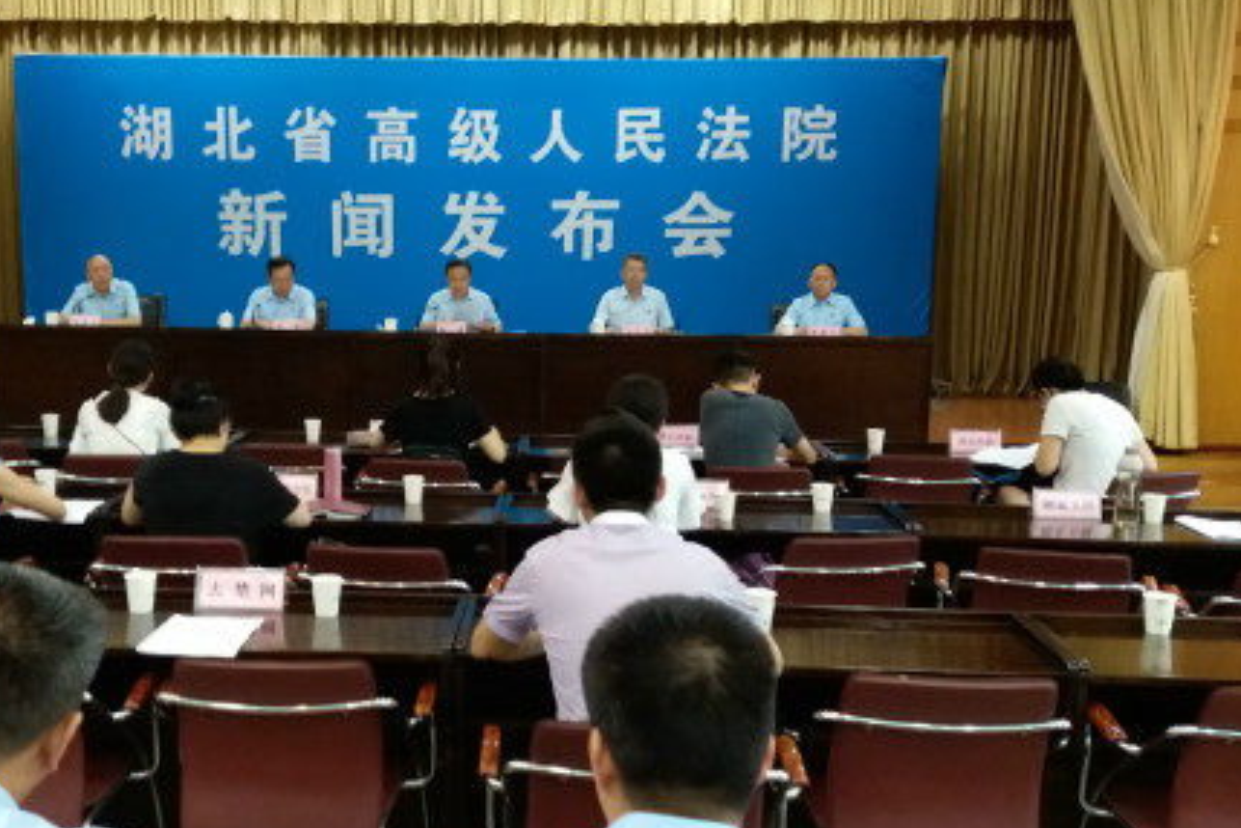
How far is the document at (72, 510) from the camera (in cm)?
469.7
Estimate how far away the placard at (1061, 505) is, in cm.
513.9
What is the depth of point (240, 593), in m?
3.47
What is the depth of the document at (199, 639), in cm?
323.9
